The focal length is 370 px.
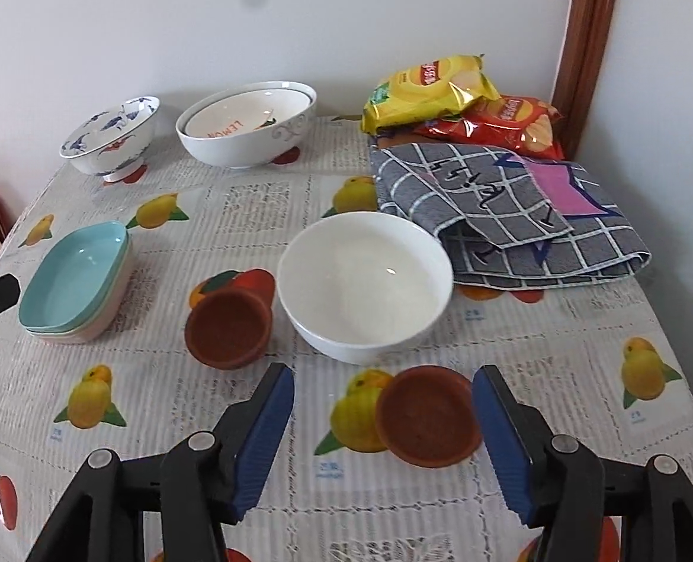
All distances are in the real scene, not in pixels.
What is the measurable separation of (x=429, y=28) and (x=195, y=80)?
387 mm

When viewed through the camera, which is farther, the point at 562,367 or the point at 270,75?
the point at 270,75

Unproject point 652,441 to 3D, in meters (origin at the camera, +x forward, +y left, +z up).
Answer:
(0.196, -0.243, -0.133)

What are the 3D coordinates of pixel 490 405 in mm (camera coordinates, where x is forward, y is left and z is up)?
(89, -38, -34)

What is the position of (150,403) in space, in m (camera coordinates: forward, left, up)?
(0.253, 0.160, -0.098)

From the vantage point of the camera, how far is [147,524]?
0.188m

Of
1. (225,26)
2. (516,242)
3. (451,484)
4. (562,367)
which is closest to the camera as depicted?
(451,484)

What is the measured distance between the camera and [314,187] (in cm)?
40.6

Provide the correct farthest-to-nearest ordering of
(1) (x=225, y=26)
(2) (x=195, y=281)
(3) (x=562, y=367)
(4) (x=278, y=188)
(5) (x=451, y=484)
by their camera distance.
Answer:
(1) (x=225, y=26)
(4) (x=278, y=188)
(2) (x=195, y=281)
(3) (x=562, y=367)
(5) (x=451, y=484)

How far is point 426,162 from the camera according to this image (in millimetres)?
373

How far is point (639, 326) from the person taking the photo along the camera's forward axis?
0.268 m

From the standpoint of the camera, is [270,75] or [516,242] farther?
[270,75]

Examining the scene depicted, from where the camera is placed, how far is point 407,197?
0.998ft

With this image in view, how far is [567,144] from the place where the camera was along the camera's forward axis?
1.817ft

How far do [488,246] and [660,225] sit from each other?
31.9 centimetres

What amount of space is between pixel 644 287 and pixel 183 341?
601 mm

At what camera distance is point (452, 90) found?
1.294 ft

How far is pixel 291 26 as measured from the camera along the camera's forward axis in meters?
0.458

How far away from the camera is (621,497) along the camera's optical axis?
2.00 inches

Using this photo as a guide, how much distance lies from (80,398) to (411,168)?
0.387 meters

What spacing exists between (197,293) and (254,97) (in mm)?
346

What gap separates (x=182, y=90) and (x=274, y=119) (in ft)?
0.621

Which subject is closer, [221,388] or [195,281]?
[221,388]
